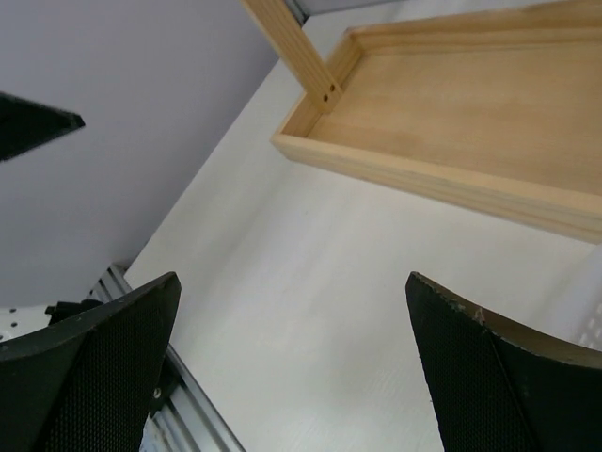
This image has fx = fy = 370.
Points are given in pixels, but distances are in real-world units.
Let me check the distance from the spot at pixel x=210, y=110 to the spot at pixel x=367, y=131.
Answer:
approx 442 millimetres
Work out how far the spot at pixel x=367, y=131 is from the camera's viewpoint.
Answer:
528 millimetres from the camera.
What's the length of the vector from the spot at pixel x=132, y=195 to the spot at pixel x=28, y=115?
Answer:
Looks like 555 millimetres.
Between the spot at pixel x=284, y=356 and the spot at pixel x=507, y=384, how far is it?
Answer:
I get 372 millimetres.
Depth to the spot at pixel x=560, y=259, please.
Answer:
The camera is 313 millimetres from the spot at pixel x=560, y=259.
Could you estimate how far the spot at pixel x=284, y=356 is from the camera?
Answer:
Approximately 427 millimetres.
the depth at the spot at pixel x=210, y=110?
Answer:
Maybe 828 millimetres.
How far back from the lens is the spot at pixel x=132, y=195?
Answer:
Estimated at 782 millimetres.
